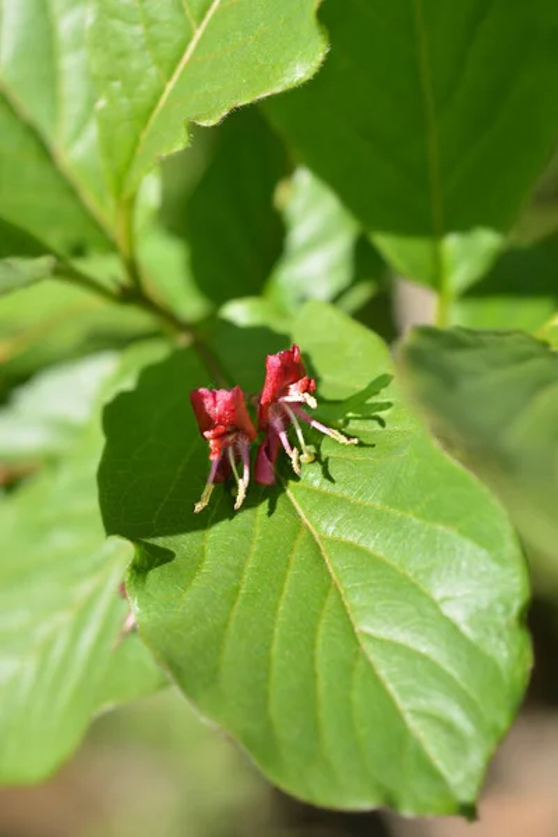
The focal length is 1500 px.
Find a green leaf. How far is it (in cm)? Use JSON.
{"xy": [325, 583], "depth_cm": 15.4}
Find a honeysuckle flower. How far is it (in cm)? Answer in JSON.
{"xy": [288, 413], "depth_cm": 16.8}
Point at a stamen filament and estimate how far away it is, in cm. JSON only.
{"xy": [328, 430], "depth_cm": 16.5}
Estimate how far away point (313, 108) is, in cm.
19.4
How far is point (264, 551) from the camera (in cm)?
15.6
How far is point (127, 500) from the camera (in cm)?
16.1
